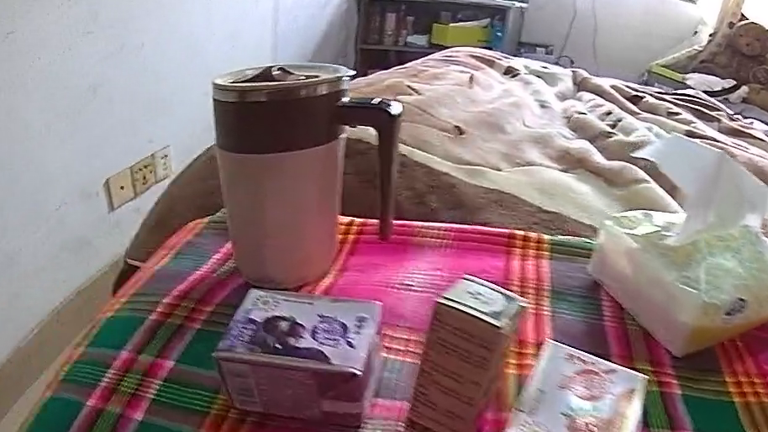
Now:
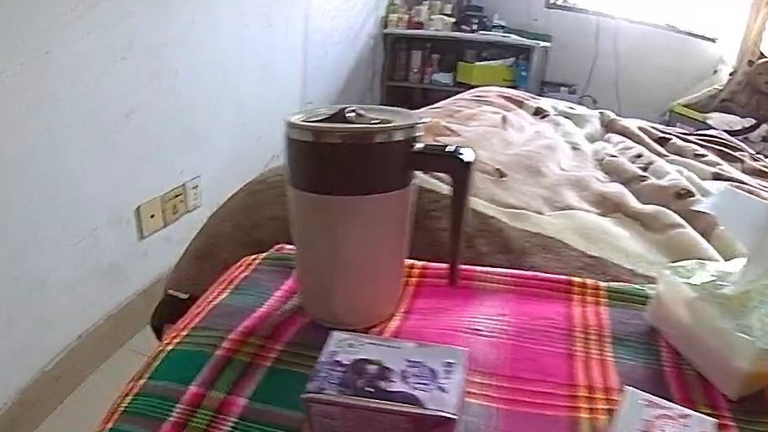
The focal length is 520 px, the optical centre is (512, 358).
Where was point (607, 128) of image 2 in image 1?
[579, 86]
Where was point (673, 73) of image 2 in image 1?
[652, 34]
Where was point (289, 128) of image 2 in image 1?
[216, 90]
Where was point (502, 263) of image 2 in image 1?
[450, 219]
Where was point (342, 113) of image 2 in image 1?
[269, 72]
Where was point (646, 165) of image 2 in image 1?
[615, 122]
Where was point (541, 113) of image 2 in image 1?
[511, 72]
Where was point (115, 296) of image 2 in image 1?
[86, 270]
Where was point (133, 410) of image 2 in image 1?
[70, 378]
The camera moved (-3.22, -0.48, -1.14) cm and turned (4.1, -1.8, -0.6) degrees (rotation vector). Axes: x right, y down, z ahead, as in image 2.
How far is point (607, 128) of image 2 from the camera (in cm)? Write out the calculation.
Same point in image 1: (579, 86)
Lens distortion: too large to triangulate
Depth: about 127.4 cm
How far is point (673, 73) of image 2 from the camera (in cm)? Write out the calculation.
Same point in image 1: (652, 34)
Lens distortion: too large to triangulate
Depth: about 223.5 cm
